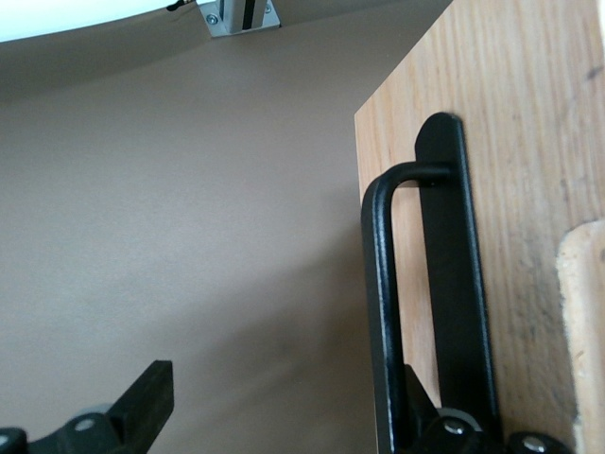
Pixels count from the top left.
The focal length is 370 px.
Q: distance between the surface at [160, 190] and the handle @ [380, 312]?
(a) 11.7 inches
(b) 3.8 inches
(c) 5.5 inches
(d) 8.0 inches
(a) 11.7 inches
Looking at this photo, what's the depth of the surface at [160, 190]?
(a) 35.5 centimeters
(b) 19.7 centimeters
(a) 35.5 centimeters
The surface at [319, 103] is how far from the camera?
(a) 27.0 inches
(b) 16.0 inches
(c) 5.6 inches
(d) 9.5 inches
(b) 16.0 inches
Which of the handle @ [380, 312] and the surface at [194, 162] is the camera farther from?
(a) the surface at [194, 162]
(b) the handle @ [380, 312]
(a) the surface at [194, 162]
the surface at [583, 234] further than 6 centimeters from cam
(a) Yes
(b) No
(a) Yes
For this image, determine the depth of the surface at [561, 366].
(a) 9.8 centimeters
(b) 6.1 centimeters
(a) 9.8 centimeters
